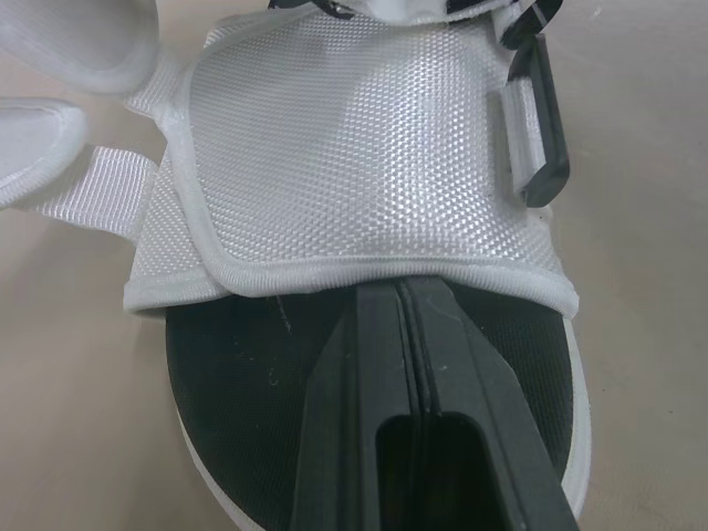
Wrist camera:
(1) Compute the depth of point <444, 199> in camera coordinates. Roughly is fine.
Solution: Approx. 10 centimeters.
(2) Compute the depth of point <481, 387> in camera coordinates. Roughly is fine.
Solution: Approx. 6 centimeters.
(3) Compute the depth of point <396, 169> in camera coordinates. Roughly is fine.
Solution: Approx. 10 centimeters.
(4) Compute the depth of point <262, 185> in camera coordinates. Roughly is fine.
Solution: Approx. 11 centimeters.
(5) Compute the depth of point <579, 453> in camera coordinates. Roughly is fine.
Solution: Approx. 10 centimeters.
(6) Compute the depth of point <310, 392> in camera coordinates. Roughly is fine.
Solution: Approx. 6 centimeters.
